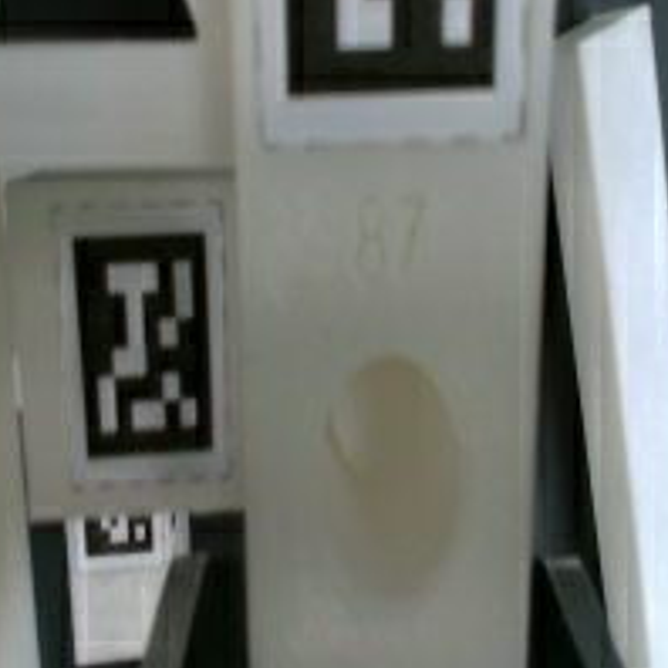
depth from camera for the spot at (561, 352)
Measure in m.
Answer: 0.191 metres
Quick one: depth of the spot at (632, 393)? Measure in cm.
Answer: 16.1 centimetres
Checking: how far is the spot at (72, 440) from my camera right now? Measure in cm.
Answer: 8.1 centimetres
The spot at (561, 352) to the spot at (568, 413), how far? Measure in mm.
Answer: 13 millimetres
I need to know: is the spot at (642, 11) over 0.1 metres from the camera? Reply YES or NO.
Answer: YES
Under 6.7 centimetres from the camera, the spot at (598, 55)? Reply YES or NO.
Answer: NO
